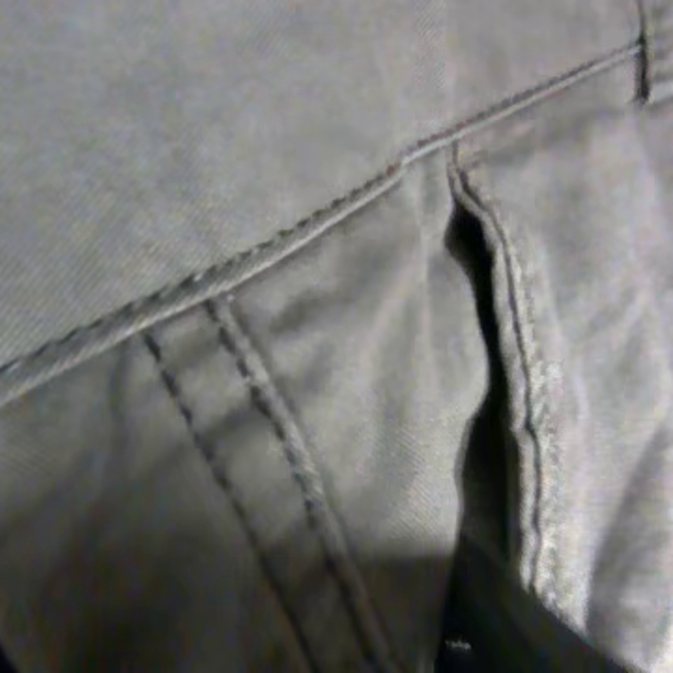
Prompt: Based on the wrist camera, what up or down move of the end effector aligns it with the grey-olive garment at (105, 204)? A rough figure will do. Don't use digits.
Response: up: six centimetres

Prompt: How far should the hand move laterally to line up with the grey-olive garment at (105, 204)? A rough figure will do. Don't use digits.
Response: left: two centimetres

